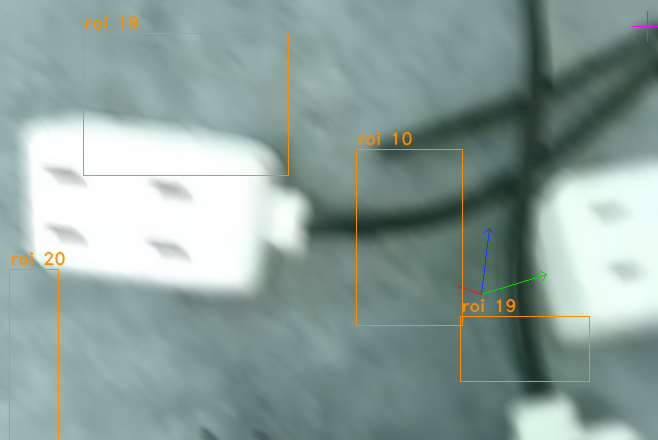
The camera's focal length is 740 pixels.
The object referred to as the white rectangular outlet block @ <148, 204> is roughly 5.7 cm long.
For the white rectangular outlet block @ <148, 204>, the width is 3.2 cm.
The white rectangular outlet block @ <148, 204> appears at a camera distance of 14.8 cm.
